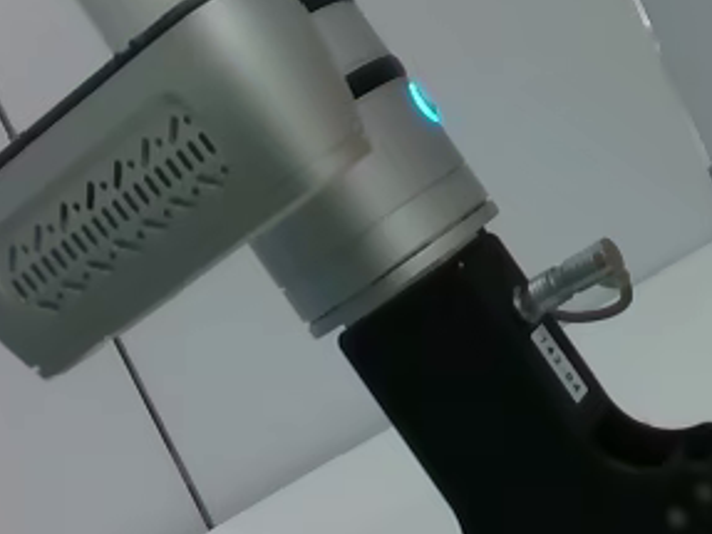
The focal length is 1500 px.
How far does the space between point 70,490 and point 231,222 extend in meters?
0.591

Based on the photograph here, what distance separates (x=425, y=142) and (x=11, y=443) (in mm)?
576

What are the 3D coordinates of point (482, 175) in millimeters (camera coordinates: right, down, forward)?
(81, -59, 963)

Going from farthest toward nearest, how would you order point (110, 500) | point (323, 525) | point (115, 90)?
1. point (110, 500)
2. point (323, 525)
3. point (115, 90)

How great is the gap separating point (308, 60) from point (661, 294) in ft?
2.095

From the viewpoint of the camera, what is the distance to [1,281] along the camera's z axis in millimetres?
369

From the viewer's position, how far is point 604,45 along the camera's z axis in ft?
3.232

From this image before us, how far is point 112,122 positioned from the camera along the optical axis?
0.342 meters

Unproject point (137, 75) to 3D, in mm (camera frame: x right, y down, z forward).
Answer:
(-48, -42, 336)

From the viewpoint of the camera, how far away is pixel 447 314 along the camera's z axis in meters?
0.367

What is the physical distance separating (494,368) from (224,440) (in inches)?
22.51

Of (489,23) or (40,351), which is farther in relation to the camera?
(489,23)

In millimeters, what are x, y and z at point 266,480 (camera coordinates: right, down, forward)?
(-53, 129, 930)

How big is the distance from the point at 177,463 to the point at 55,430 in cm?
7.2

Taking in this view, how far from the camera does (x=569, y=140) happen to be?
98.0cm

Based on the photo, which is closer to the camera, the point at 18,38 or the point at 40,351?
the point at 40,351

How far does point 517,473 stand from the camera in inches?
14.70

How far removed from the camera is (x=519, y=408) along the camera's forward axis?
0.368m

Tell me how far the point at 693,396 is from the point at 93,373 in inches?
14.15

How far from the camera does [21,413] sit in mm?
891

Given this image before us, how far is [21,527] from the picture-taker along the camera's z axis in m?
0.892

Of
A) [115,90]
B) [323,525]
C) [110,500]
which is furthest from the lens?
[110,500]

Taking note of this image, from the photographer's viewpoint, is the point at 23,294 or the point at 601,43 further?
the point at 601,43
